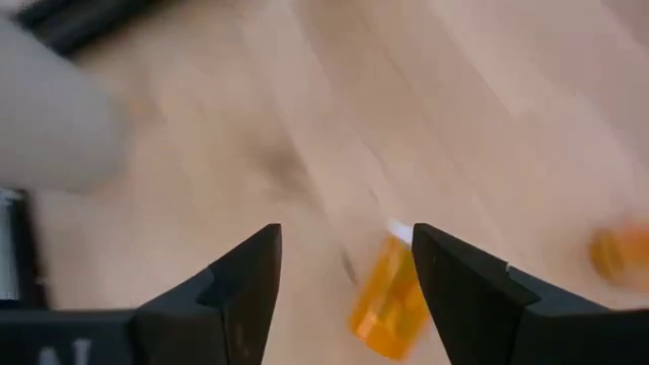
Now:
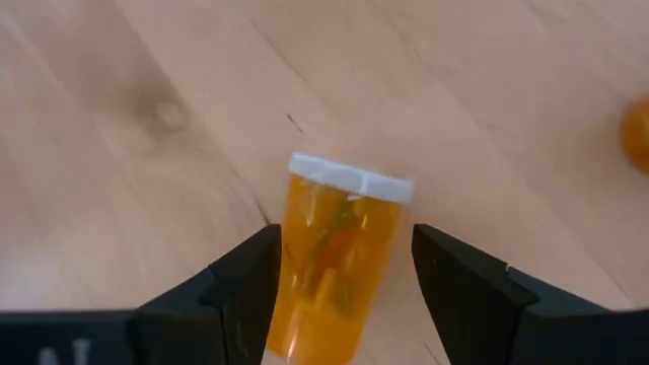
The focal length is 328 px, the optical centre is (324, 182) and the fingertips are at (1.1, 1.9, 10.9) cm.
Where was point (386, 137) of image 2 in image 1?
[433, 218]
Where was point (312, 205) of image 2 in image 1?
[399, 258]
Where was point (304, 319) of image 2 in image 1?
[375, 329]
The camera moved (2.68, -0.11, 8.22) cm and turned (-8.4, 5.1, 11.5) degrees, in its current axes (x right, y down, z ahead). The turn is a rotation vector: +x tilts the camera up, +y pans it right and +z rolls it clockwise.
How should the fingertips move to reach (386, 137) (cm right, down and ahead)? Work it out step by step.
Match in image 1: (433, 218)
Lens distortion: small
Without the rotation = (433, 218) rotated by (8.4, -5.1, -11.5) degrees = (402, 151)
Disparity in x = 402 - 386 = 16 px
Pixels from centre = 402 - 324 = 78 px
Depth = (focal length · move right - pixels from centre · move ahead) / disparity = (328 · 2.68 - 78 · 8.22) / 16 = (879.04 - 641.16) / 16 = 237.88 / 16 = 14.9 cm
Right of the camera = (x - centre x) · depth / focal length = (386 - 324) · 14.9 / 328 = 2.8 cm
Down from the camera = (y - centre y) · depth / focal length = (137 - 182) · 14.9 / 328 = -2.0 cm
Offset = (right, down, depth) - fingertips = (2.8, -2.0, 14.9) - (1.1, 1.9, 10.9) = (1.7, -3.9, 4.0) cm
Between the fingers? no
